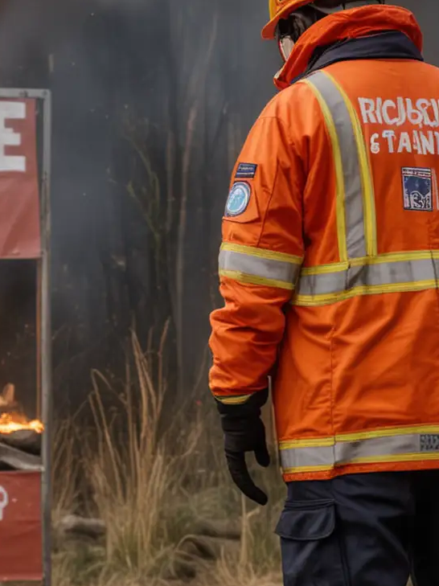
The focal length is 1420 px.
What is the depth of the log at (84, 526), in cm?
935.2
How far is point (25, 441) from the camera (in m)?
6.855
